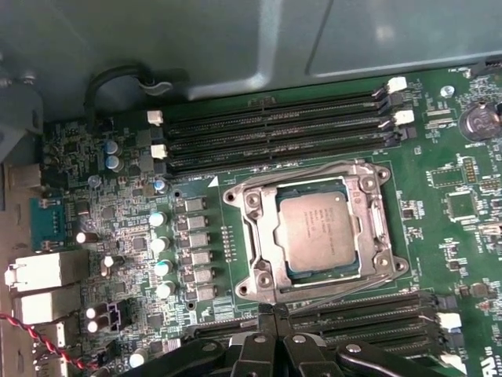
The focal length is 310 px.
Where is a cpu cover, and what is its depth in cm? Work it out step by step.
Pixel: (369, 228)
Edge pixels: (245, 245), (385, 221)
Size in pixels = √((385 - 245)² + (245 - 221)²) = 142 px
True size ≈ 8.3 cm
Depth = focal length × true size / size in pixels = 310 × 8.3 / 142 = 18.1 cm
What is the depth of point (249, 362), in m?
0.089
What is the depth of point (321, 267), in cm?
17.7
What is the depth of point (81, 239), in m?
0.175
